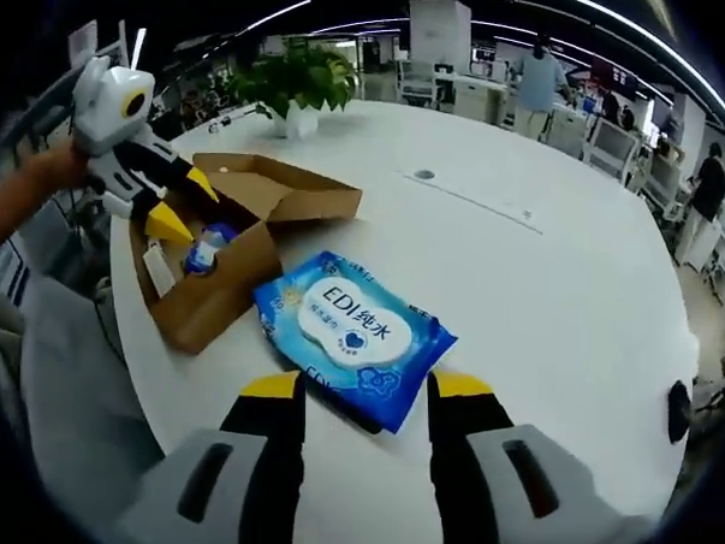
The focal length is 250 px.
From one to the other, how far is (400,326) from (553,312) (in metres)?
0.204

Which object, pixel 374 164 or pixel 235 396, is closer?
pixel 235 396

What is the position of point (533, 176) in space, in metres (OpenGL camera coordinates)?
(0.406, 0.224, -0.472)

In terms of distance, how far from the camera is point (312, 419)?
0.649ft

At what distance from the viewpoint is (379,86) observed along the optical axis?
13.255ft

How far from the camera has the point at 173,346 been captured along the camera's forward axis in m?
0.245

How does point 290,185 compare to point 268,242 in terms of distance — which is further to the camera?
point 290,185

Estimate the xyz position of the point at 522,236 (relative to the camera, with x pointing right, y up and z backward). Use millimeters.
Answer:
(249, 53, -337)

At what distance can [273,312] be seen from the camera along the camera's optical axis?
0.762 ft

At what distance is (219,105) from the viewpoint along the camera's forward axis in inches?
169.35

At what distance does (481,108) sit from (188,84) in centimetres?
620.1

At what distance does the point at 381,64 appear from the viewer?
417.4cm

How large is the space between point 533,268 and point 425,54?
555.7cm

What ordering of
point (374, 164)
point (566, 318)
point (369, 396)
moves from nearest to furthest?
point (369, 396), point (566, 318), point (374, 164)

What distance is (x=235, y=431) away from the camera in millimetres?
61

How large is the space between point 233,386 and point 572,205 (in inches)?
26.21

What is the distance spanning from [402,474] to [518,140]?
0.918 m

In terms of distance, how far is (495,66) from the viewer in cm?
308.3

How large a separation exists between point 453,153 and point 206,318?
1.968 feet

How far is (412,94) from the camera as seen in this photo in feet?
8.503

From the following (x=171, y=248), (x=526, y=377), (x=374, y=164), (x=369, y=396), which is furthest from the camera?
(x=374, y=164)

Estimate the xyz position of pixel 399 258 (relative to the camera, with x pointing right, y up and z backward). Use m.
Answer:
(0.047, 0.018, -0.321)

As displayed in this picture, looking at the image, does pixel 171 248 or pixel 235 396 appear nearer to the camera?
pixel 235 396
